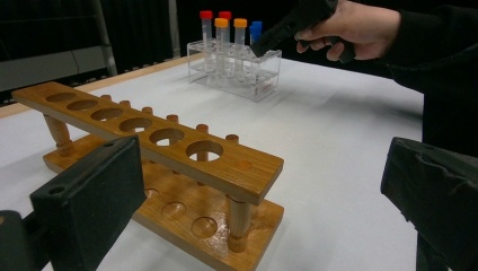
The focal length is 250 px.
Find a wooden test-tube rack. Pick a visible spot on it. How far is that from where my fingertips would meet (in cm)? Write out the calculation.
Where the fingertips would meet: at (259, 152), depth ≈ 11.4 cm
Wooden test-tube rack: at (206, 209), depth ≈ 20.0 cm
Forward = object depth - fingertip depth = 20.0 - 11.4 = 8.6 cm
Right of the fingertips ≈ -3.6 cm
Down from the fingertips ≈ 5.2 cm
Straight-line distance = sqrt(forward^2 + right^2 + down^2) = sqrt(8.6^2 + (-3.6)^2 + 5.2^2) = 10.7 cm
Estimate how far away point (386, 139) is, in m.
0.329
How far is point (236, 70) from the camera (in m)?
0.420
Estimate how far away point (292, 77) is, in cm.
53.7
